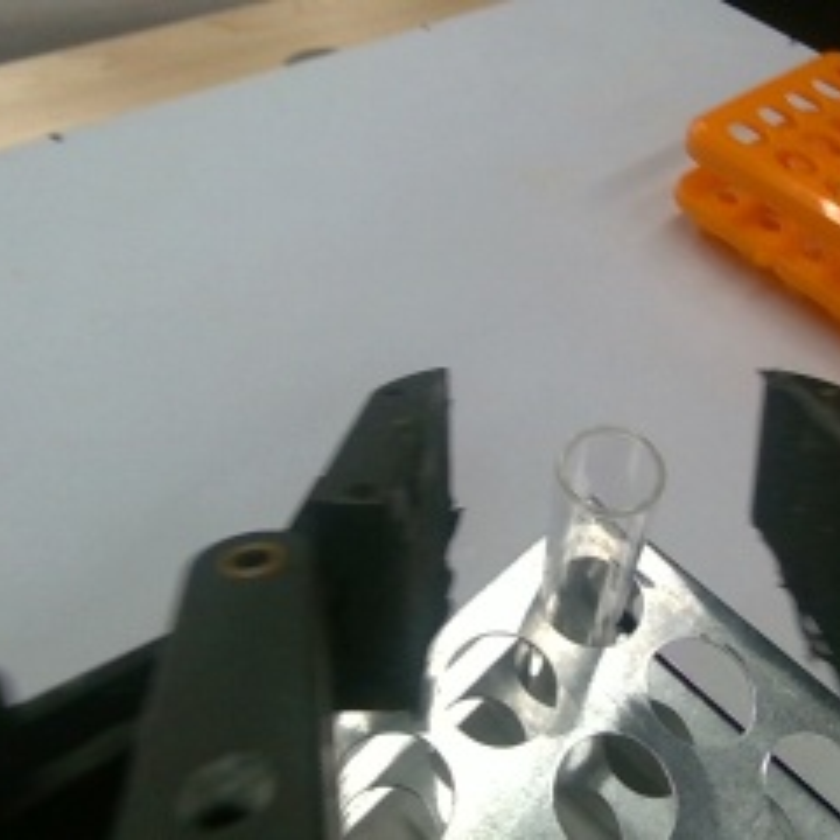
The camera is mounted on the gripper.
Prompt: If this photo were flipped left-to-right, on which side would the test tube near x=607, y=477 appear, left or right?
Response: Left.

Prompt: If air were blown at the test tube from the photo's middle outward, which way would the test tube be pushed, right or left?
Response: Right.

